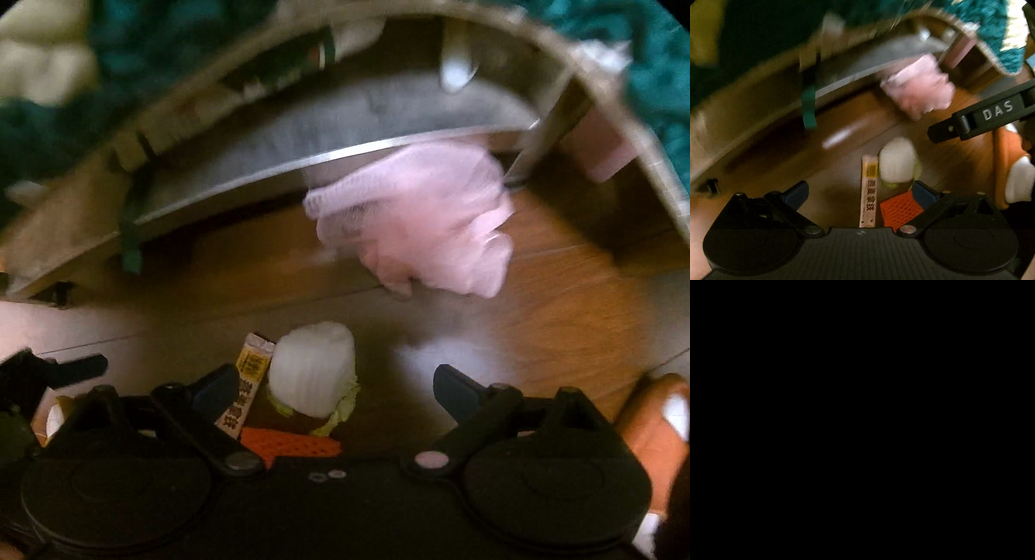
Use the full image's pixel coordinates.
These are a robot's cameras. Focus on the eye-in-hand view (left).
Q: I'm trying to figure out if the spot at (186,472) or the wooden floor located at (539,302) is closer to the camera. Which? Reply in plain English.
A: The spot at (186,472).
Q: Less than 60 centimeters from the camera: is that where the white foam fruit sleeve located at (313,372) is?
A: Yes
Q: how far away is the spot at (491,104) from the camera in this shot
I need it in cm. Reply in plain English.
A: Roughly 15.2 centimeters from the viewpoint.
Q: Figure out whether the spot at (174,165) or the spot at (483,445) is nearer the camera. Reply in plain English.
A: I'd say the spot at (483,445).
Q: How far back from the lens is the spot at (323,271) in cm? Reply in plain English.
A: Somewhere near 27.6 centimeters.
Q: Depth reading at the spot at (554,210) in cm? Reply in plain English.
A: I'd say 24.2 centimeters.
